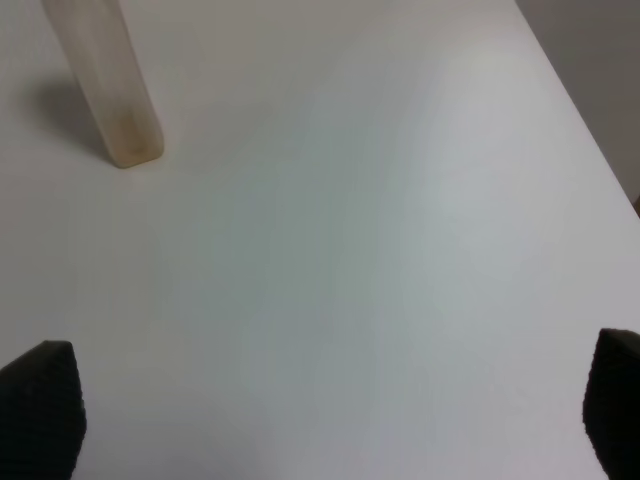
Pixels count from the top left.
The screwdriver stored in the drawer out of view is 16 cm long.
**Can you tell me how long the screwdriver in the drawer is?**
The screwdriver in the drawer is 16 cm long.

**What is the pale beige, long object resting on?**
A white, smooth surface

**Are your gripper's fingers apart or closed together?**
My gripper's fingers are apart.

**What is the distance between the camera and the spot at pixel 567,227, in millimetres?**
422

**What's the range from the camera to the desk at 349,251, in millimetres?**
411

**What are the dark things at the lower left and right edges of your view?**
My gripper's fingers

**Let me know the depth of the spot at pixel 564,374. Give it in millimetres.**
356

